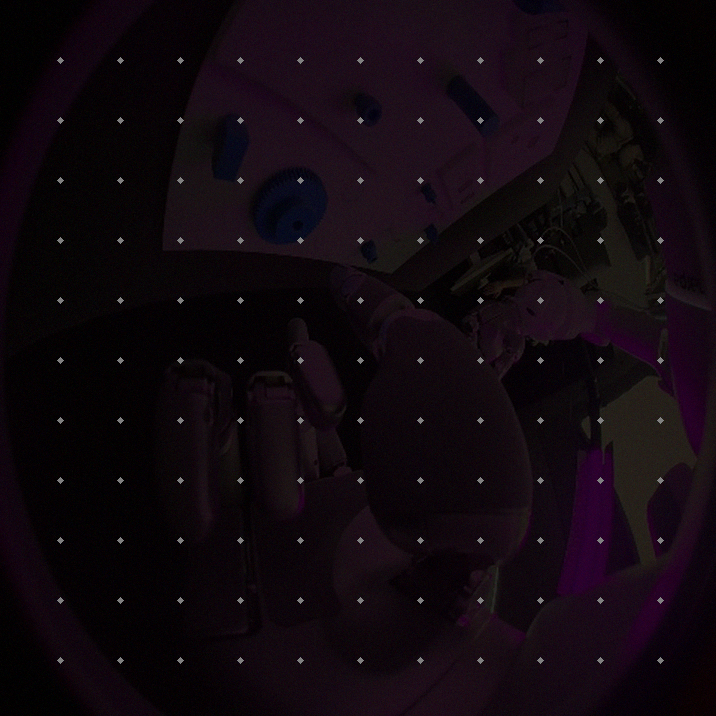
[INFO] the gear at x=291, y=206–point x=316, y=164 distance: 3.3 centimeters
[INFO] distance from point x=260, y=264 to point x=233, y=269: 3.1 centimeters
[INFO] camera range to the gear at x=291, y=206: 12.5 centimeters
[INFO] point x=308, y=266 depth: 25.9 centimeters
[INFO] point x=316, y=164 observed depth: 12.3 centimeters
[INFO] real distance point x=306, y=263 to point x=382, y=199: 11.7 centimeters
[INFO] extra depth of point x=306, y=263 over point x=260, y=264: 4.8 centimeters
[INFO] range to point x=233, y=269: 18.2 centimeters
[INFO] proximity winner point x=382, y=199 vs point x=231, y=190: Point x=231, y=190
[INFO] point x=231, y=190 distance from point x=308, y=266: 15.7 centimeters
